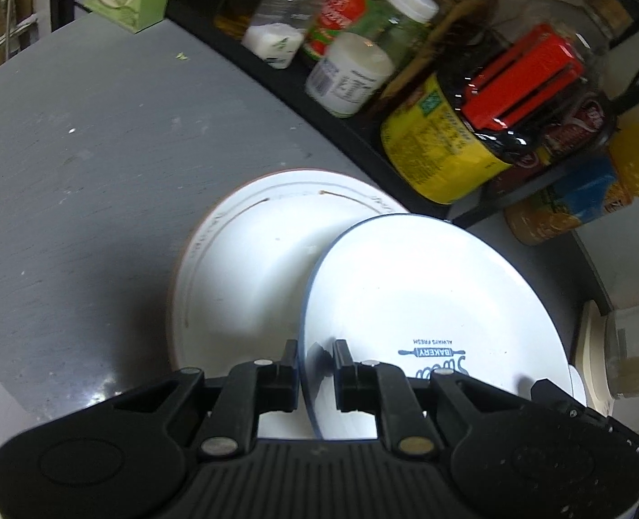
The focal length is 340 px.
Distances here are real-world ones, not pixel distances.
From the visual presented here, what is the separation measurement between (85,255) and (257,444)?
18.4 cm

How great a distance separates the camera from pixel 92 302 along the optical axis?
174 millimetres

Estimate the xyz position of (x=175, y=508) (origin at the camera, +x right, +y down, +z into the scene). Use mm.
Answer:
(-23, 40, 40)

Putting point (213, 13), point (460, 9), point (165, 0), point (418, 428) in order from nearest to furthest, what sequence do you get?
point (418, 428)
point (460, 9)
point (165, 0)
point (213, 13)

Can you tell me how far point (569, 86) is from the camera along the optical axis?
167 millimetres

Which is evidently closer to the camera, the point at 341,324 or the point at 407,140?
the point at 341,324

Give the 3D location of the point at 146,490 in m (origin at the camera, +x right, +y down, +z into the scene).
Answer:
(-0.029, 0.039, 0.043)

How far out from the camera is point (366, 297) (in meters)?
0.194

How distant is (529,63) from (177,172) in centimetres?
24.9

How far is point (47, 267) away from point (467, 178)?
30.8cm

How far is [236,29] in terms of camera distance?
0.856 ft

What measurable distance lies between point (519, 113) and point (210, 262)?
0.230 metres

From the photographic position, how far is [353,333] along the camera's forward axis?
18.3 centimetres

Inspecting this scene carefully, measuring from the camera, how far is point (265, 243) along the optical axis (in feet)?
0.703

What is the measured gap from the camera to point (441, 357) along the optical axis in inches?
7.85

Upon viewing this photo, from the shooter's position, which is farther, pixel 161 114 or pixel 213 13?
pixel 213 13

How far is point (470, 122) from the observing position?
0.215 meters

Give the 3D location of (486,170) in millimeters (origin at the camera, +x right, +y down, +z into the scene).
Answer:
(131, -70, 240)

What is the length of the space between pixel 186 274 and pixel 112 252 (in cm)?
6.2

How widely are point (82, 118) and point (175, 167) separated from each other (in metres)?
0.090

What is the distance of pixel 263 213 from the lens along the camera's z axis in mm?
213

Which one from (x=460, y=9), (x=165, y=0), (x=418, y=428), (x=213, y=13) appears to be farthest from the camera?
(x=213, y=13)

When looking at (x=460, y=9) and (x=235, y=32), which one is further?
(x=235, y=32)
